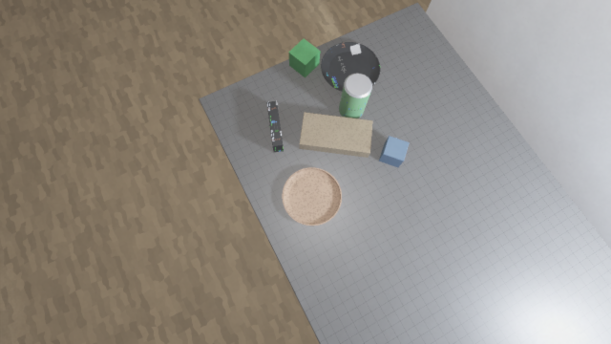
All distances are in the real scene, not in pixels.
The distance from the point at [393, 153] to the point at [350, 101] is 16.0 cm.
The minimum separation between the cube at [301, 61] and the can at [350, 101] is 12.2 cm.
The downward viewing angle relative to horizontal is 72 deg.
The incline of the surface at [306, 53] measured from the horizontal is 1 deg.
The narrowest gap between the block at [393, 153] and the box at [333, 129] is 2.8 cm.
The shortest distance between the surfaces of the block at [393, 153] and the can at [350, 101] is 9.3 cm.
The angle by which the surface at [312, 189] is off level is 0 deg.
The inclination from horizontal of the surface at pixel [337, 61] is 1 deg.
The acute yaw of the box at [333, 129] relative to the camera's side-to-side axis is 7 deg.
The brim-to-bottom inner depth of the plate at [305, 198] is 1.0 cm.
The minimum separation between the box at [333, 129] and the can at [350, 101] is 0.8 cm.
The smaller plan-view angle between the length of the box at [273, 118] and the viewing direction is 11 deg.
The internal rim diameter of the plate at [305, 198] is 13.8 cm.
